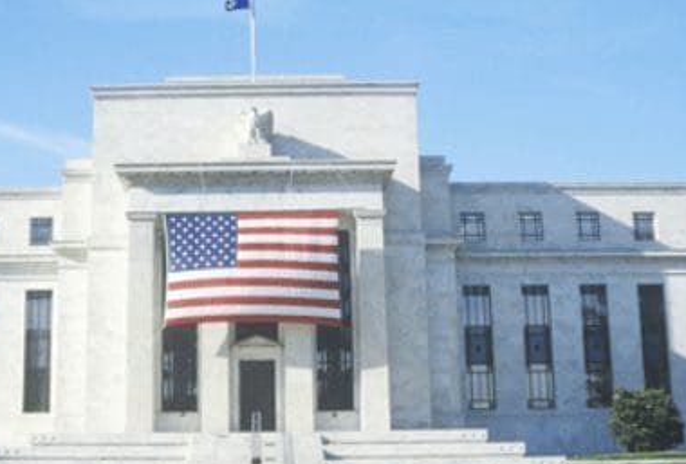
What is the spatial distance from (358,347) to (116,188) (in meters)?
14.2

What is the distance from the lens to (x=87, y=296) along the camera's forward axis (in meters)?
44.4

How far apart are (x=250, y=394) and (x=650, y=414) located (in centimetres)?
1797

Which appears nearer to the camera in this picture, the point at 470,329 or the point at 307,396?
the point at 307,396

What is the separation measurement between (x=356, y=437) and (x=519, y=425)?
12.7 m

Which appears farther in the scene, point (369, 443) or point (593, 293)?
point (593, 293)

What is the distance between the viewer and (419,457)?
34.9 meters

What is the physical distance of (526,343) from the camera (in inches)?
1943

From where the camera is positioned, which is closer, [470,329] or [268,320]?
[268,320]

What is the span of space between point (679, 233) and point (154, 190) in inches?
1138

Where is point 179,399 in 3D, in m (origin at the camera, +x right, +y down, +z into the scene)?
(-7.55, 7.76, 42.40)

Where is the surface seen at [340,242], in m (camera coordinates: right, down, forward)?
(-0.15, 0.54, 46.19)

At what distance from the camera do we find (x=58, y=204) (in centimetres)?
4961

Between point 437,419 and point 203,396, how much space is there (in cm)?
1178

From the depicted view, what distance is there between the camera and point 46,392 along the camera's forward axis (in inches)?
1840

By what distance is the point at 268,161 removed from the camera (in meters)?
42.6

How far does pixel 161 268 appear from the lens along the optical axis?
43.5 metres

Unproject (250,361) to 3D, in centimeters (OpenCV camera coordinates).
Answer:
(-433, 605, 4305)

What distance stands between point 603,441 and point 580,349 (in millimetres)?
4813

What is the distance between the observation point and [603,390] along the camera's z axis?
49.2m

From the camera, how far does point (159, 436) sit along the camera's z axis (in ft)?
123
